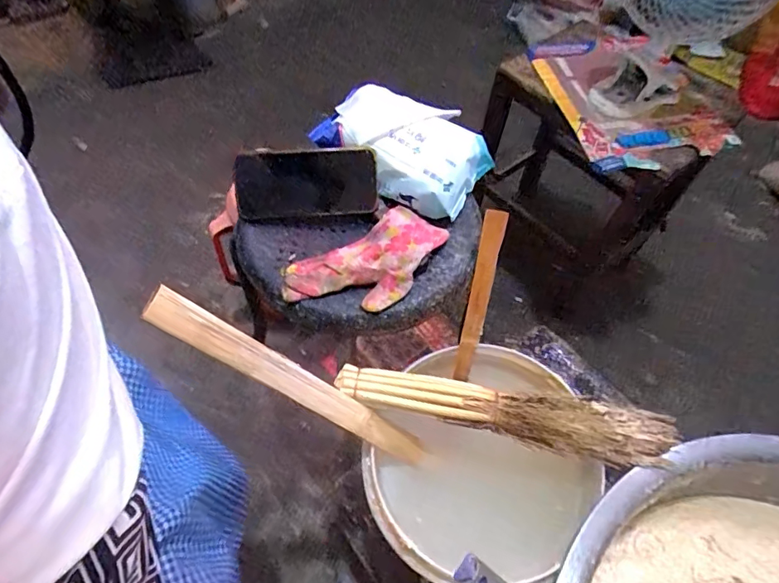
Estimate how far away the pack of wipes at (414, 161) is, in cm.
60.3
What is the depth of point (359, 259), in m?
0.53
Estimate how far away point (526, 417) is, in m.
0.49
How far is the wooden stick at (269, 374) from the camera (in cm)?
46.7
